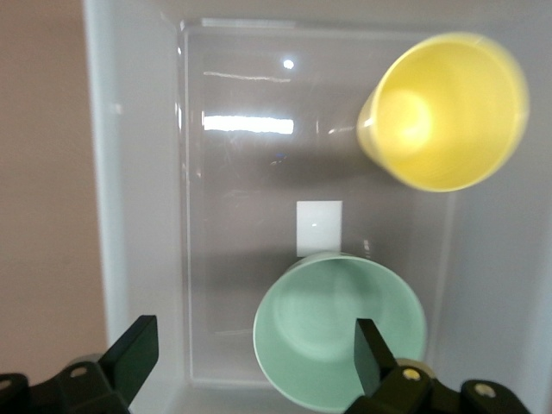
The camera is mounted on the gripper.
The picture puts the yellow cup at a depth of 233 millimetres.
The picture puts the pale green bowl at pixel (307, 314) at a depth of 280 millimetres.
The in-plane displacement between the gripper axis and the yellow cup amounts to 126 millimetres right and 120 millimetres up.
